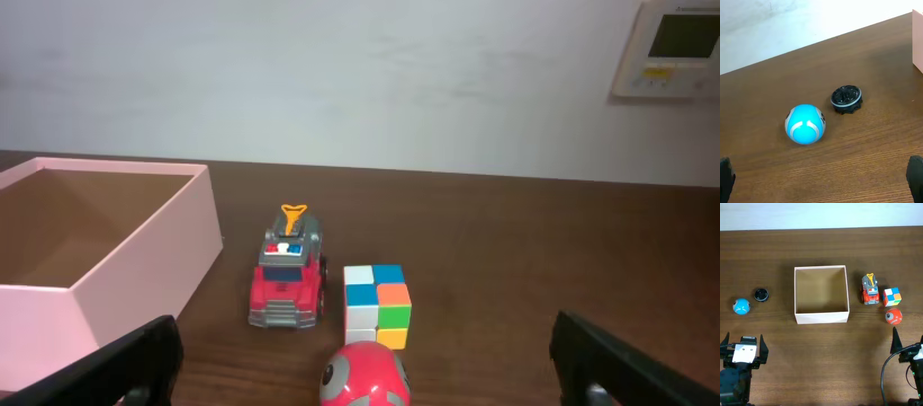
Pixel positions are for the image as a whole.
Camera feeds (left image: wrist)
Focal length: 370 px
<question>how much the gripper must go left-right, up-down and front-back for touching the red ball seen at (364, 378)? A rough figure will do.</question>
<answer>0 cm to the right, 12 cm down, 8 cm forward</answer>
<question>Could you say whether the colour cube seen at (377, 303) or the red toy truck seen at (291, 281) is closer to the end effector tips?</question>
<answer>The colour cube</answer>
